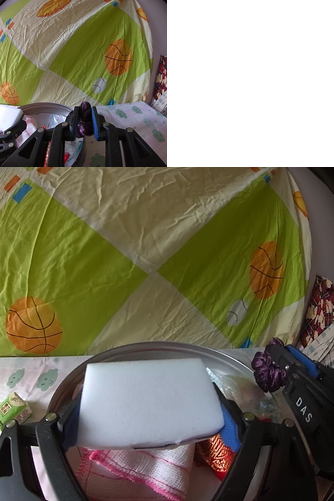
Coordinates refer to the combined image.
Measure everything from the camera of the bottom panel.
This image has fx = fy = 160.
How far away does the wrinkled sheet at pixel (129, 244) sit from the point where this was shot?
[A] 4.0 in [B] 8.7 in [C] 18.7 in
[B] 8.7 in

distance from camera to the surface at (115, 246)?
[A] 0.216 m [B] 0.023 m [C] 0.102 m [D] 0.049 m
[A] 0.216 m

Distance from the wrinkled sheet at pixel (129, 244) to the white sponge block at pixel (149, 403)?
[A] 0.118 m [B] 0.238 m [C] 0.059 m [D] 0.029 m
[B] 0.238 m

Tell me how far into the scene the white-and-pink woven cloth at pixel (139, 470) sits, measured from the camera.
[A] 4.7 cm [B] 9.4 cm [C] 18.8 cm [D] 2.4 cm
[B] 9.4 cm

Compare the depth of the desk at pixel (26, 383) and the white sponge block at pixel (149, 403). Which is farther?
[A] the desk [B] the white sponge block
[A] the desk

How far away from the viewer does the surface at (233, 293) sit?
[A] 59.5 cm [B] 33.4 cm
[B] 33.4 cm

